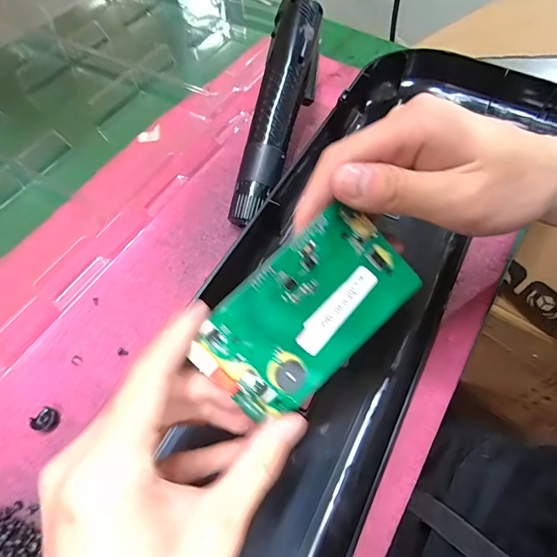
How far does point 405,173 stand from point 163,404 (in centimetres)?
13.9

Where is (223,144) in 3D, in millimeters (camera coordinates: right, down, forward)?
(-52, -126, 368)

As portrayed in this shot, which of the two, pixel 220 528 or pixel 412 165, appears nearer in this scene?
pixel 220 528

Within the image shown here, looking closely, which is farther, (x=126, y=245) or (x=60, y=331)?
(x=126, y=245)

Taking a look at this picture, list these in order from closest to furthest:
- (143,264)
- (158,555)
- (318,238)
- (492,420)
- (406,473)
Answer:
(158,555) → (318,238) → (406,473) → (143,264) → (492,420)

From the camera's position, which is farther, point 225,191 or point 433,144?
point 225,191

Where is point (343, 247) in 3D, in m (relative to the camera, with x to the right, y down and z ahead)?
(0.031, -0.015, 0.190)

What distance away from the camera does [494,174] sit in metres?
0.165

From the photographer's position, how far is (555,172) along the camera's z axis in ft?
0.572

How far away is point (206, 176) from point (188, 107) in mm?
96

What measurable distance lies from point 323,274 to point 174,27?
469mm

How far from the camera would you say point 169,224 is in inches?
12.74

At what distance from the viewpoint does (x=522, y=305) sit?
0.536 m

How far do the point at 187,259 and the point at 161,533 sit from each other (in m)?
0.205

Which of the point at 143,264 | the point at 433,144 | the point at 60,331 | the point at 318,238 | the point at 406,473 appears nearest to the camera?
the point at 433,144

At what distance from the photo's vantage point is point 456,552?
0.342m

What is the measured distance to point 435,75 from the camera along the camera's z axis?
0.379 m

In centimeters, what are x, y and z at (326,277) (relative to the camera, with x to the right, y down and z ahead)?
(2.3, -0.1, 19.0)

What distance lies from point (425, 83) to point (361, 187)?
11.18 inches

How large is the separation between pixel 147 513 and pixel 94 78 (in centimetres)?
45.6

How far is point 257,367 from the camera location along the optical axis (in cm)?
18.8

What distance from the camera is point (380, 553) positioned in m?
0.215

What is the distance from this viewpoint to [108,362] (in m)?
0.265
